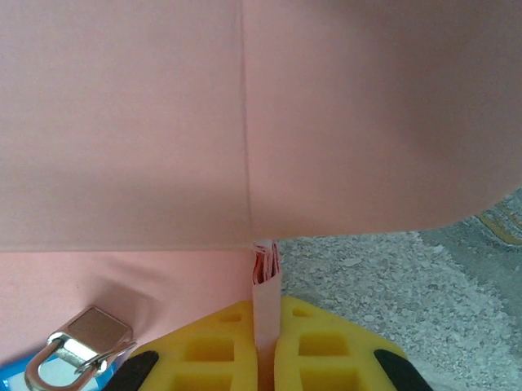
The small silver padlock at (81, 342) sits 5.5 centimetres from the gripper's fingertips.
